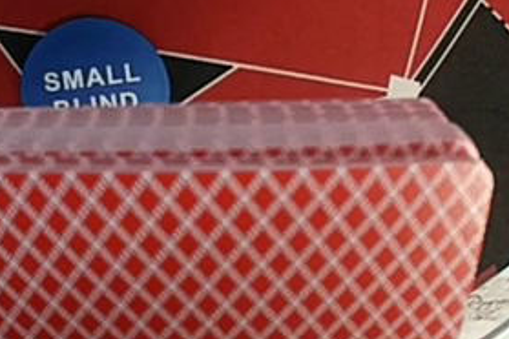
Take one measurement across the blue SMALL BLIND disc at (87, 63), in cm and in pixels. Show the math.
Real size ≈ 4.5 cm
Opposite edges: (25, 65), (164, 61)
Apparent size = √((164 − 25)² + (65 − 61)²) = 139 px
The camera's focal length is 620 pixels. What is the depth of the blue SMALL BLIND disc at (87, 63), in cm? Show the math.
Distance = focal length × real size / apparent size = 620 × 4.5 / 139 = 20.1 cm
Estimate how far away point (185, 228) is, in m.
0.062
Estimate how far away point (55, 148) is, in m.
0.064
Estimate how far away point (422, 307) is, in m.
0.066
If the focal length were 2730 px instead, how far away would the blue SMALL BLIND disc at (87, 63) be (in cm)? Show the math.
Distance = focal length × real size / apparent size = 2730 × 4.5 / 139 = 88.4 cm
